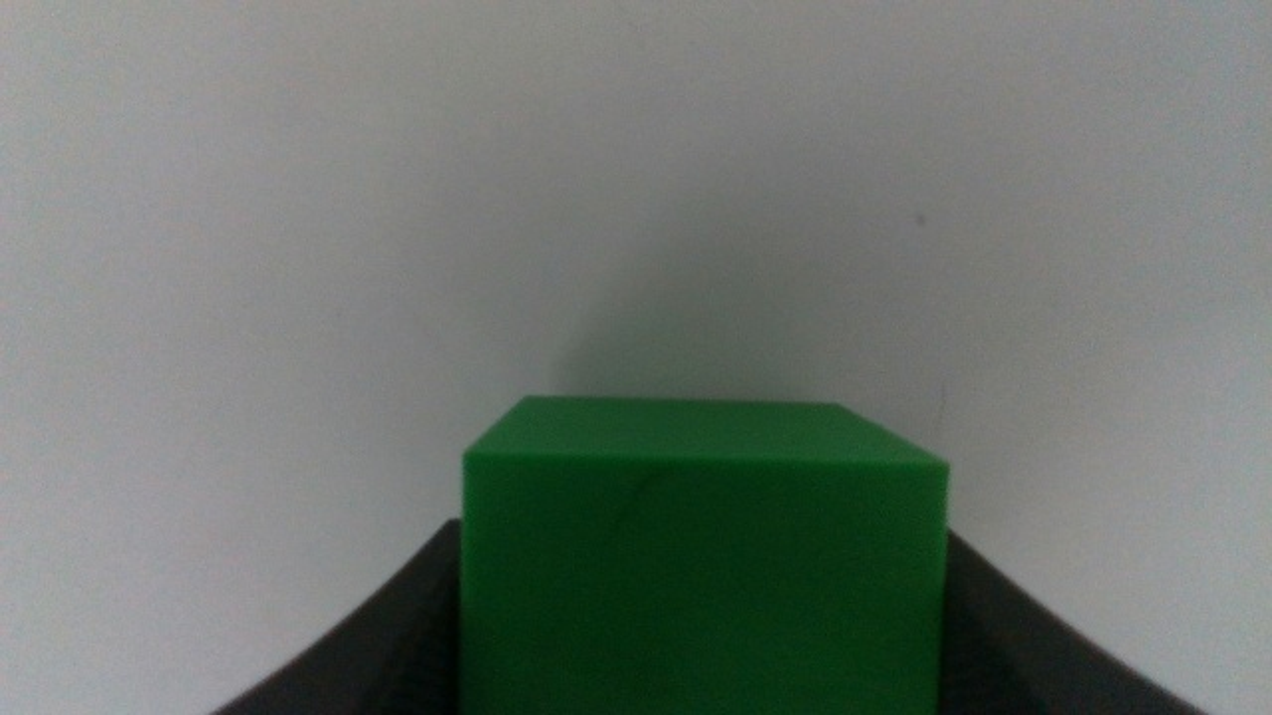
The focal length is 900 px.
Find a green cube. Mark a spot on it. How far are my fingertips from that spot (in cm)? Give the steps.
Where the fingertips would meet: pixel (686, 595), depth ≈ 11.9 cm
Green cube: pixel (704, 537), depth ≈ 9.9 cm
Ahead = object depth − fingertip depth = 9.9 − 11.9 = -2.0 cm
Right of the fingertips ≈ 0.1 cm
Down from the fingertips ≈ -1.2 cm
Straight-line distance = √(ahead² + right² + down²) = √((-2.0)² + 0.1² + (-1.2)²) = 2.3 cm
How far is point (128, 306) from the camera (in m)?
0.153
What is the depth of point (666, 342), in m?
0.158
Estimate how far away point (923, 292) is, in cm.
15.7
